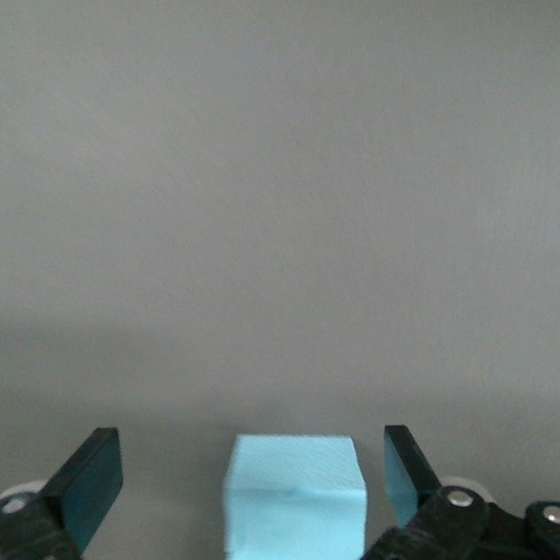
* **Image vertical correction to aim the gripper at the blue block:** Down
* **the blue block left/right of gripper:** Right
